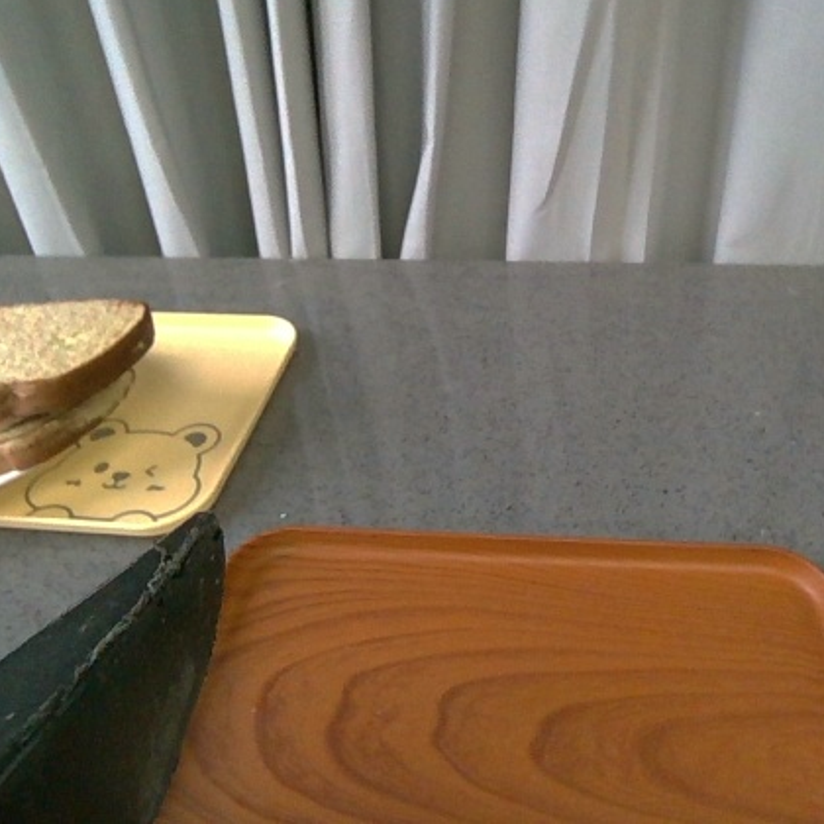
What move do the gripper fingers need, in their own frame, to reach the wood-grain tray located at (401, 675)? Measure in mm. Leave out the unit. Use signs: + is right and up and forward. -45, -228, 157
